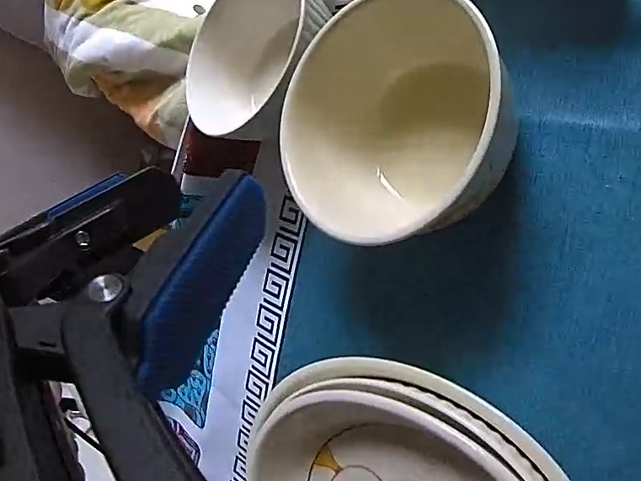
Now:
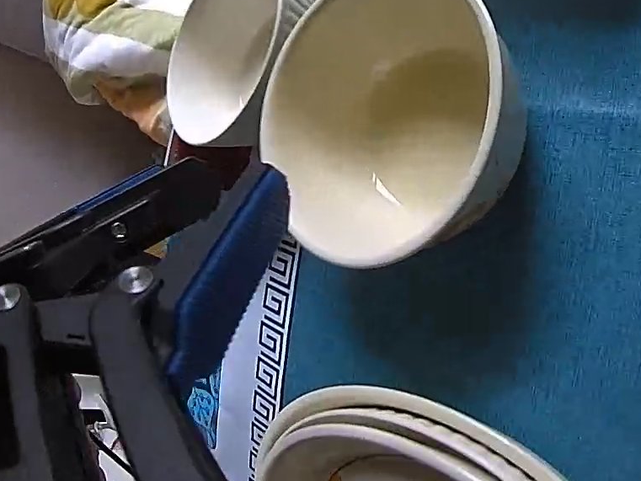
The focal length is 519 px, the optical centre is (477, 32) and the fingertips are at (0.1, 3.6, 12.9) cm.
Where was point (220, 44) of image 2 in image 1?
[237, 47]
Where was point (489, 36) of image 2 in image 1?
[492, 54]
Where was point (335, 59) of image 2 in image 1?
[351, 66]
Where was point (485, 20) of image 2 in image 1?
[489, 40]
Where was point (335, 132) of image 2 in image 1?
[348, 131]
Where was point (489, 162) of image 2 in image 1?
[483, 163]
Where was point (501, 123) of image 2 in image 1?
[496, 130]
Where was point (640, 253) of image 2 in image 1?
[613, 248]
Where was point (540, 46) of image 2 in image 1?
[533, 65]
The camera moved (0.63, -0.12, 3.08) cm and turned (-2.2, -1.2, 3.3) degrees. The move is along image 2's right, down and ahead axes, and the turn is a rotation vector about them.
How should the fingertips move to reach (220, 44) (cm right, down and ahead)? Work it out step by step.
Match in image 1: (237, 47)
Lens distortion: too large to triangulate
Depth by eye ≈ 29.3 cm
Right of the camera ≈ -15.9 cm
Down from the camera ≈ 0.7 cm
From the fingertips = (right, down, depth) - fingertips = (-15.9, 0.7, 29.3) - (0.1, 3.6, 12.9) = (-16.0, -2.9, 16.4) cm
Between the fingers? no
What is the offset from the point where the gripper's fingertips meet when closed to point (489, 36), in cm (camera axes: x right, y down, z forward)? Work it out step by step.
Match in image 1: (492, 54)
Lens distortion: too large to triangulate
Depth by eye ≈ 16.1 cm
Right of the camera = (x - centre x) * depth / focal length = (489 - 477) * 16.1 / 519 = 0.4 cm
Down from the camera = (y - centre y) * depth / focal length = (36 - 32) * 16.1 / 519 = 0.1 cm
From the fingertips = (right, down, depth) - fingertips = (0.4, 0.1, 16.1) - (0.1, 3.6, 12.9) = (0.3, -3.5, 3.2) cm
Between the fingers? no
